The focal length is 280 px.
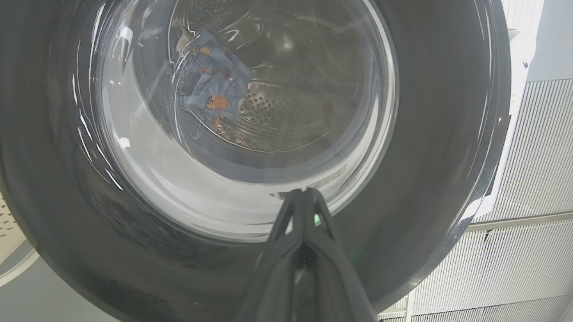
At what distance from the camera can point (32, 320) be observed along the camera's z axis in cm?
48.8

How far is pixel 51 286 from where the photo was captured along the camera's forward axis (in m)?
0.531

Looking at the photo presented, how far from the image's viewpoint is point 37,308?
501mm

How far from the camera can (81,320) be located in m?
0.587
